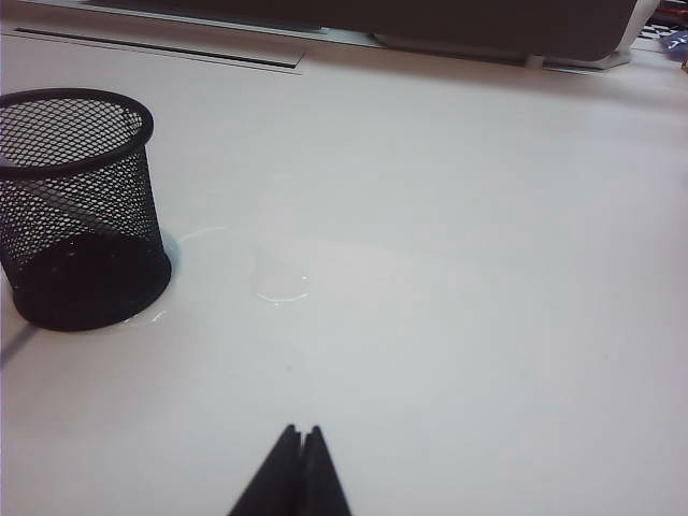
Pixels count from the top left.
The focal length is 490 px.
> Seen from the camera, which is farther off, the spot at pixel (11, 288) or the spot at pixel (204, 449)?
spot at pixel (11, 288)
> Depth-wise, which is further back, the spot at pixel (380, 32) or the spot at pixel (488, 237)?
spot at pixel (380, 32)
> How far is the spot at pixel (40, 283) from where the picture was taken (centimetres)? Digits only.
25.5
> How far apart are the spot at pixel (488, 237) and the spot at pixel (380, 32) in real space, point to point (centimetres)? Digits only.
45.2
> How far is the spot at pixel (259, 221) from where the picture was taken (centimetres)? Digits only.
35.5
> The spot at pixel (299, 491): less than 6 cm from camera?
No.
